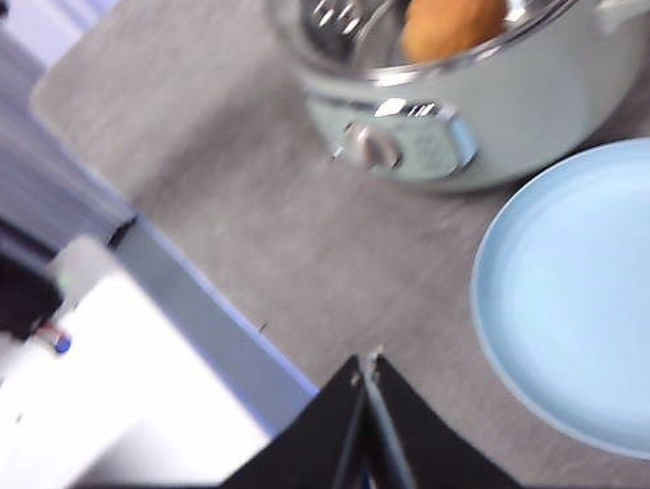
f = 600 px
What's the range from the camera to the surface at column 167, row 244? Answer in cm. Round it. 55 centimetres
Compute the depth of the surface at column 409, row 312 in camera coordinates. Answer in cm. Round it. 41 centimetres
What's the distance between the surface at column 444, row 240 and the surface at column 13, row 412? Answer in cm. Round it. 40 centimetres
